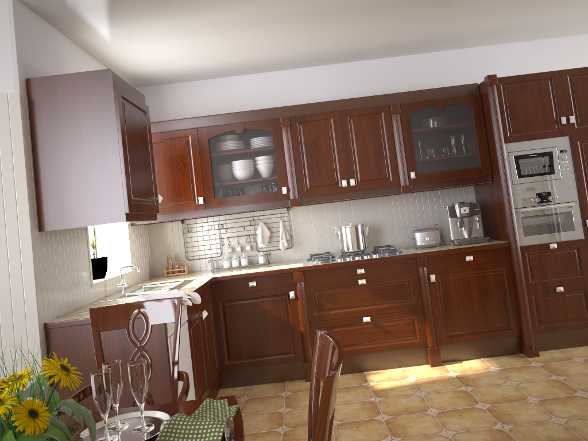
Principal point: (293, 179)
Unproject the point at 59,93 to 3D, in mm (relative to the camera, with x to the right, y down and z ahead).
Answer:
(-1185, -437, 2565)

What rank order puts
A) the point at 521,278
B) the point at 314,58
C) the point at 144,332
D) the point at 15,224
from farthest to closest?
the point at 314,58
the point at 521,278
the point at 15,224
the point at 144,332

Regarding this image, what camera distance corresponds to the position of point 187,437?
1.01 meters

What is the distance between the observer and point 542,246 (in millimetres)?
3699

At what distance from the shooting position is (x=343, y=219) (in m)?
4.31

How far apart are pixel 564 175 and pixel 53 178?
3420 mm

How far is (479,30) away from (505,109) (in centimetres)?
68

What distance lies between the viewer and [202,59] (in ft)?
12.6

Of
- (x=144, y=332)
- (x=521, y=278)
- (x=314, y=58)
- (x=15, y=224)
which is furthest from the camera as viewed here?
(x=314, y=58)

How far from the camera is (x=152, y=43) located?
341cm

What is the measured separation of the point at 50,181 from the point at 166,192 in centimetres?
137

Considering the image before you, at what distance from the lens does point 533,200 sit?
12.2ft

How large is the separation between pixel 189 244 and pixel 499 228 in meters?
2.49

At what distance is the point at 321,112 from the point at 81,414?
317cm

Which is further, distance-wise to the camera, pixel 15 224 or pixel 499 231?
pixel 499 231

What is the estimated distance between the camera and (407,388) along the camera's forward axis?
326 centimetres

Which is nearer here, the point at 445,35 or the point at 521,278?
the point at 521,278

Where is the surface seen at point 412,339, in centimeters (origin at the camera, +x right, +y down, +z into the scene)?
(85, 116, 367)

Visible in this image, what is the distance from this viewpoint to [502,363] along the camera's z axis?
11.5 feet

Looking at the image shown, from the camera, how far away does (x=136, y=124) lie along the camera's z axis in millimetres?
2825

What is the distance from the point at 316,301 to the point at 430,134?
1.53 meters

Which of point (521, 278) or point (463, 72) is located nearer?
point (521, 278)

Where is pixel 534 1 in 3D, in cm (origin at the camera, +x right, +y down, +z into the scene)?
(165, -122, 347)
